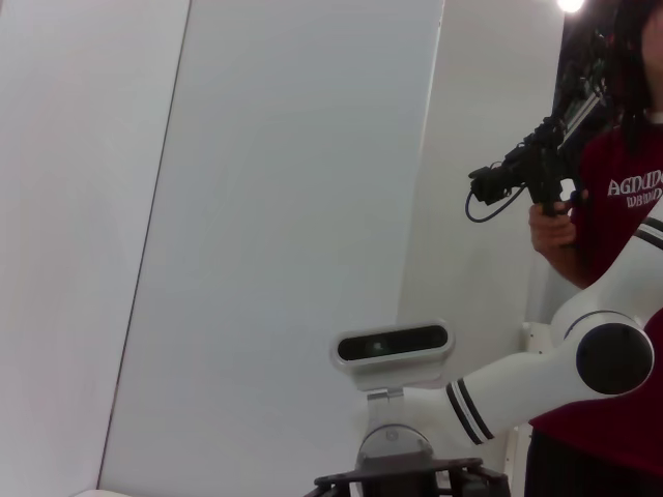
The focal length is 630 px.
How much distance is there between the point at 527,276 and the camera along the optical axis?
6.290 feet

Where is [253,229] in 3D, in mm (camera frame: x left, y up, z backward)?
(109, 33, -957)

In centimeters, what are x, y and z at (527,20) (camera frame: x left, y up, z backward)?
(-64.1, 73.2, -201.4)

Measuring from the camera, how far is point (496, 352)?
74.51 inches

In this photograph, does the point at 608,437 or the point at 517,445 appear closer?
the point at 608,437

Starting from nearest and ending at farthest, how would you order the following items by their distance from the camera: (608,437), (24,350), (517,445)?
(24,350) → (608,437) → (517,445)

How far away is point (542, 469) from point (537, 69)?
4.521 ft

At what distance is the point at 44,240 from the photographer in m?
0.716

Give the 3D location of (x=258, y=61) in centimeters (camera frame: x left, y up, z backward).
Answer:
(10.3, 29.4, -98.2)

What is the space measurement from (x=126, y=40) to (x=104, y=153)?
15.2 centimetres

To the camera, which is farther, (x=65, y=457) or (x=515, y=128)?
(x=515, y=128)

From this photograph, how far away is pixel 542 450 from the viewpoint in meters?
1.019

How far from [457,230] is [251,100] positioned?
1.102 meters

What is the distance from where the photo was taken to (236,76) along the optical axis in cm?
98.1

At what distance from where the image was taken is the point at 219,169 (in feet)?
3.174

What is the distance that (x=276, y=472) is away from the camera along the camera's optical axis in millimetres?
919

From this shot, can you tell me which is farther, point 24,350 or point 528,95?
point 528,95

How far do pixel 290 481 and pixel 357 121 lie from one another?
545 mm

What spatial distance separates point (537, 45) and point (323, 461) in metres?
1.588

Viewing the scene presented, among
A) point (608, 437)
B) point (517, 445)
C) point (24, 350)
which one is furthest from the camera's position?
point (517, 445)

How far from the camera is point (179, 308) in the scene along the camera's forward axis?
94.8 cm

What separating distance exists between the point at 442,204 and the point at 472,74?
1.422 feet

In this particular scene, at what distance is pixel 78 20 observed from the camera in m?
0.720
